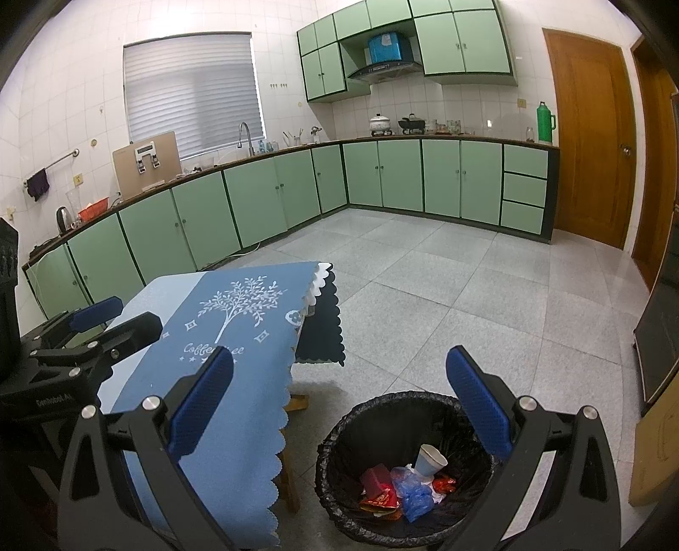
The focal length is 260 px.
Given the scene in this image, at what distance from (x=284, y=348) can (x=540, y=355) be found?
102.2 cm

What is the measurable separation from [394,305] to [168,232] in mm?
1599

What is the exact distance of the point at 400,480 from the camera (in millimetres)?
478

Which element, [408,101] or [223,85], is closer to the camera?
[223,85]

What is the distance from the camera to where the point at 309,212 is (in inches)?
97.44

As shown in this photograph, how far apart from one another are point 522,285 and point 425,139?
1435mm

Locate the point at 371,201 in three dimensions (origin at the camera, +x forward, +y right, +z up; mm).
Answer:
(2637, 322, 795)

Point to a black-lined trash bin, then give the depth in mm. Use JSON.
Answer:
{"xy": [339, 441], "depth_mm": 441}

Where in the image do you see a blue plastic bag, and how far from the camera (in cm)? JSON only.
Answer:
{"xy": [413, 493], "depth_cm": 42.7}

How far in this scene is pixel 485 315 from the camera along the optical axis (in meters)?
1.076

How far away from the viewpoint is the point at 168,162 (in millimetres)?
1547

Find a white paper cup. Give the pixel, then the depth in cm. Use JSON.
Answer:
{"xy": [429, 460], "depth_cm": 47.4}

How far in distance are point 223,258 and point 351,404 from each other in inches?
63.52

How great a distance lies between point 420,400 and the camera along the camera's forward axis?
489 millimetres

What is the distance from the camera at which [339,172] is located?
8.614ft

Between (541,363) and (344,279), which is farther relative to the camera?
(344,279)

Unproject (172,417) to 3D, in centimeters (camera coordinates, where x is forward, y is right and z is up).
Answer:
(6.1, -5.3, -4.5)

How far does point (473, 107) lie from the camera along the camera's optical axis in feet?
6.057

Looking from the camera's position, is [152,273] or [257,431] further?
[152,273]

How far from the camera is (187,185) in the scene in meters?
1.556
